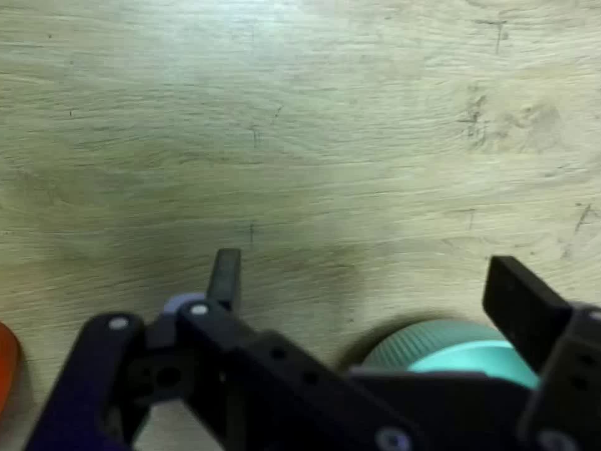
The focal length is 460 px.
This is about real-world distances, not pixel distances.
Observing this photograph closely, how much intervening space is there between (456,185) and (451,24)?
10.2 centimetres

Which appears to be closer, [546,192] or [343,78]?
[343,78]

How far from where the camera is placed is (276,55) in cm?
26.7

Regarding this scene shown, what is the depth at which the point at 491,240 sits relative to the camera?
1.115 feet

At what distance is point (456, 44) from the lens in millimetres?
287

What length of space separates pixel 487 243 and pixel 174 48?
24.9cm

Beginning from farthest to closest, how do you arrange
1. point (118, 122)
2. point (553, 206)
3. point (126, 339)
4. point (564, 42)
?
point (553, 206) > point (564, 42) > point (118, 122) > point (126, 339)

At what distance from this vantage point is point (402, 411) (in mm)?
87

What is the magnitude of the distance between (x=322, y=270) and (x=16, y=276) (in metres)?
0.198

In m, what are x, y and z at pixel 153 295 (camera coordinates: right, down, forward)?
(-0.098, 0.047, 0.300)

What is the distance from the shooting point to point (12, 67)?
23.9 centimetres

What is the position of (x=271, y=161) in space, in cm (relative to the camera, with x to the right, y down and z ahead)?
(-1.8, -4.0, 28.7)

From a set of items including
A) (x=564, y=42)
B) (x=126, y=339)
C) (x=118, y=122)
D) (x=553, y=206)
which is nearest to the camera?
(x=126, y=339)

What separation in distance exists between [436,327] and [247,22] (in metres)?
0.228

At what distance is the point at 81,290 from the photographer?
0.289 m

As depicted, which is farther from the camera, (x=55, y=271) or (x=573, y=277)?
(x=573, y=277)

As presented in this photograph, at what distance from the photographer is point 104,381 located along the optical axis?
0.285 ft

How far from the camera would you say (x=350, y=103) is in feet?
0.936

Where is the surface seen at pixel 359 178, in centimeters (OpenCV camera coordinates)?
(3.8, -3.0, 30.3)

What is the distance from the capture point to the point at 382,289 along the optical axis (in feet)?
1.099

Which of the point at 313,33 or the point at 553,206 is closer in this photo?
the point at 313,33

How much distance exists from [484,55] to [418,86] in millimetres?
44

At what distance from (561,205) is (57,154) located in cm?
33.8
